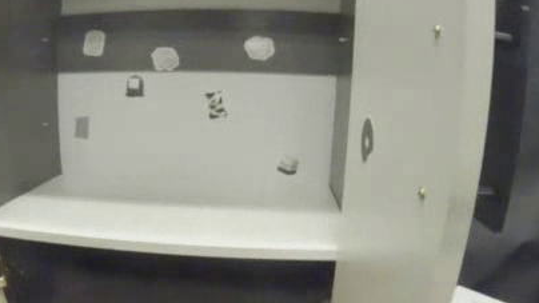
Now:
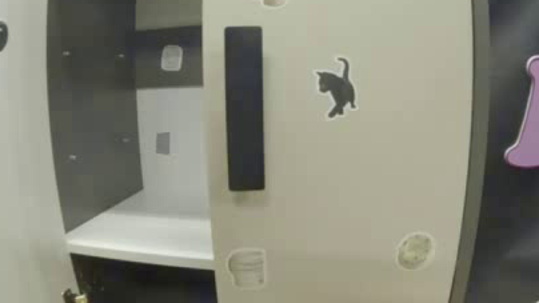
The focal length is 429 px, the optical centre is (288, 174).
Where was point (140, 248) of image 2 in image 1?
[65, 231]
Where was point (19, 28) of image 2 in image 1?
out of view
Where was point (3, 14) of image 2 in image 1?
out of view
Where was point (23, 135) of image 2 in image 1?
out of view
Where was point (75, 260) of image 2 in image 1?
out of view
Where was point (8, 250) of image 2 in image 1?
out of view
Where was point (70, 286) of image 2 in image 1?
out of view
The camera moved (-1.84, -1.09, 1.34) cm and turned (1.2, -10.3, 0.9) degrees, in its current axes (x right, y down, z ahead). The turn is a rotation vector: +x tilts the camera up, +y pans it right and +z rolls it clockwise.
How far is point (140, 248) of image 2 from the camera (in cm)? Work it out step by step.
Same point in image 1: (65, 231)
Lens distortion: too large to triangulate
Depth by eye ≈ 50.8 cm
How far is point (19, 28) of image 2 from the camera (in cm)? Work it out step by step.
Same point in image 1: out of view, so can't triangulate
Depth by eye ≈ 38.6 cm
